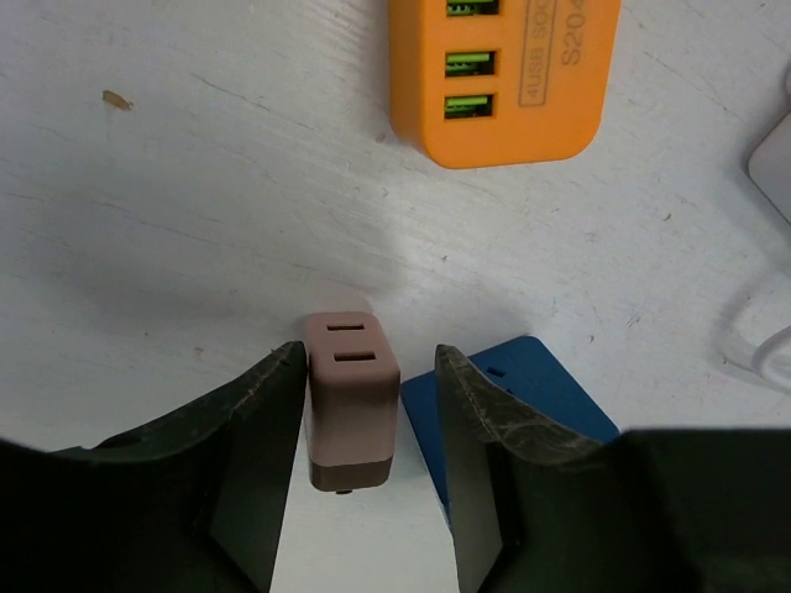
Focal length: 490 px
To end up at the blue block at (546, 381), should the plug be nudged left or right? right
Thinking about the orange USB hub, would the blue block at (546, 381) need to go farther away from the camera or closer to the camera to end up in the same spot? closer
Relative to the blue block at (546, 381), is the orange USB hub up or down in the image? up
